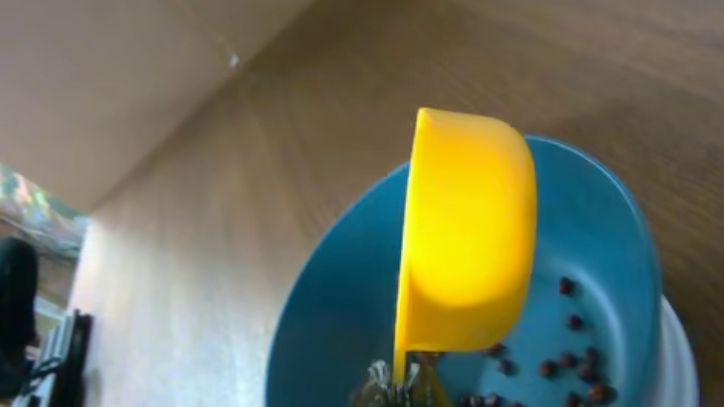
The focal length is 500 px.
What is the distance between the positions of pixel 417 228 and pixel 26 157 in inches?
38.44

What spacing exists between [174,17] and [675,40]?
2.497 feet

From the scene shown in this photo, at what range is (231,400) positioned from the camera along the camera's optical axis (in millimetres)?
393

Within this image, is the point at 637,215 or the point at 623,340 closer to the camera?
the point at 637,215

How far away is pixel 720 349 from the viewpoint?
20.5cm

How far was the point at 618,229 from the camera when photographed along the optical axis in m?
0.17

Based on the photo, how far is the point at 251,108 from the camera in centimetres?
75.6

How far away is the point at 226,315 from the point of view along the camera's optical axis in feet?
1.53

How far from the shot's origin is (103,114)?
0.89 m

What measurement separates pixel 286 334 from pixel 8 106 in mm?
827

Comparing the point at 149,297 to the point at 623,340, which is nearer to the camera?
the point at 623,340

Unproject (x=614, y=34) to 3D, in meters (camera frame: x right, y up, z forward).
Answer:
(0.193, 0.129, 0.364)

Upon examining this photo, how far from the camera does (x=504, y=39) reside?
452 mm

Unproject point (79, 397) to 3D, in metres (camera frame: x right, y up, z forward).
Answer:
(-0.298, -0.206, 0.553)

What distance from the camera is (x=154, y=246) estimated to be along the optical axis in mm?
669

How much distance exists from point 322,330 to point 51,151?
0.83 meters

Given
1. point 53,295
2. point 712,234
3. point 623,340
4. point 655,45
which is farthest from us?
point 53,295

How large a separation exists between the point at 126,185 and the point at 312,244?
1.953 feet

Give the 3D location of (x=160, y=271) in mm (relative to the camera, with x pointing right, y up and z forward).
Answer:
(-235, -80, 611)

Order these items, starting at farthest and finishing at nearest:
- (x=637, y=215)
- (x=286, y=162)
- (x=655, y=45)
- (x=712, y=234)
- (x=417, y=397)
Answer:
1. (x=286, y=162)
2. (x=655, y=45)
3. (x=712, y=234)
4. (x=637, y=215)
5. (x=417, y=397)

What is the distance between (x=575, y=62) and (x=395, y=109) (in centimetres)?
18.2

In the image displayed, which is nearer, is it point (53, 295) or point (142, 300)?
point (142, 300)

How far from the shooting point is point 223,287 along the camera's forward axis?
1.642 ft
